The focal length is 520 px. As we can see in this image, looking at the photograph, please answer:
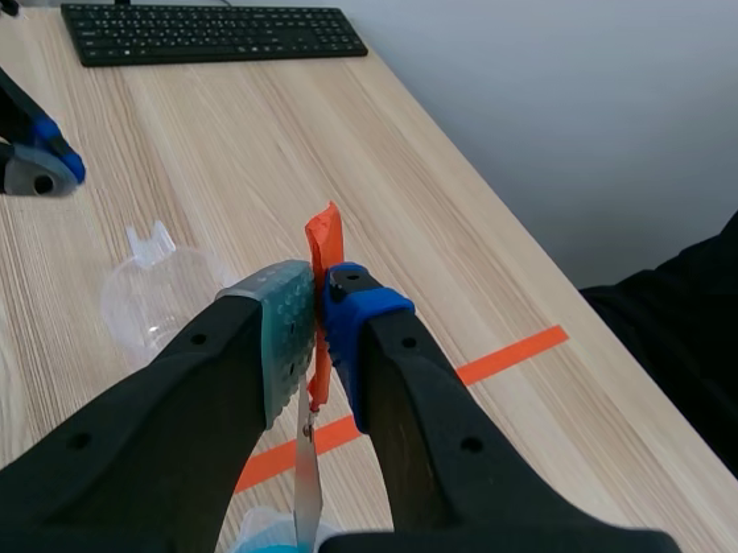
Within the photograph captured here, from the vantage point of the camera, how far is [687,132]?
0.875 meters

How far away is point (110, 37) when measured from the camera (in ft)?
2.080

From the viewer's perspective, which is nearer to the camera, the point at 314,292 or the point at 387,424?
the point at 387,424

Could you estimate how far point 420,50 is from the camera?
877 millimetres

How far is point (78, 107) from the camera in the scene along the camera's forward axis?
56.9cm

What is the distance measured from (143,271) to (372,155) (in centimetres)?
36.3

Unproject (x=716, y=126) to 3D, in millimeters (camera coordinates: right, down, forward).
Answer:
(585, -254, 856)

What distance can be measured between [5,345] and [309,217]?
0.987ft

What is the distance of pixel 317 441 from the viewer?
420mm

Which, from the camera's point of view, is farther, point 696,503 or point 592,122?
point 592,122

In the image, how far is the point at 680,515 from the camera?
18.75 inches

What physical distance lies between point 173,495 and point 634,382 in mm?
586

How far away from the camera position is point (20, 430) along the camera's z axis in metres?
0.364

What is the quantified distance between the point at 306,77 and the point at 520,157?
46.0 cm

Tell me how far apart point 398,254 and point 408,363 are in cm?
49.2

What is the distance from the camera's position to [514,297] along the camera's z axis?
0.583 m

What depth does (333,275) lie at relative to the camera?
0.381 feet

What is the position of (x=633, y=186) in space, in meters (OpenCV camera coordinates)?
(0.502, -0.171, 0.974)

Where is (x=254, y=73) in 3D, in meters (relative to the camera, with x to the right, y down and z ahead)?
(-0.157, -0.279, 0.702)

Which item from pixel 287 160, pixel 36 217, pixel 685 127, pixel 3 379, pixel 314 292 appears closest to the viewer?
pixel 314 292

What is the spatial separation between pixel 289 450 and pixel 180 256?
0.569 ft

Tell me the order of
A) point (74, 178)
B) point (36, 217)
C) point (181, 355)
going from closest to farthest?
point (181, 355) < point (74, 178) < point (36, 217)

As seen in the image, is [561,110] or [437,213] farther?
[561,110]
